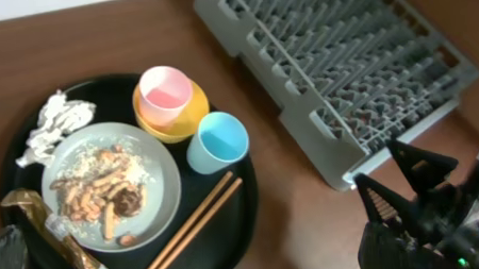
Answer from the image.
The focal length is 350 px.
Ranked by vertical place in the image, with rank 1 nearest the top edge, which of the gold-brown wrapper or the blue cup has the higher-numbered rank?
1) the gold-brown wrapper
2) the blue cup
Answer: 1)
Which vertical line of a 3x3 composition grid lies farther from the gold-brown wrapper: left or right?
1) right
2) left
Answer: 1)
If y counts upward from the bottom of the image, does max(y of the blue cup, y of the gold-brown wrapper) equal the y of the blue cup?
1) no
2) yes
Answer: 2)
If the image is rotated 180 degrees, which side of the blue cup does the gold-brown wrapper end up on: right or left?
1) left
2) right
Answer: 2)
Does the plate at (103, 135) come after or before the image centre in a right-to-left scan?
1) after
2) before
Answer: 1)
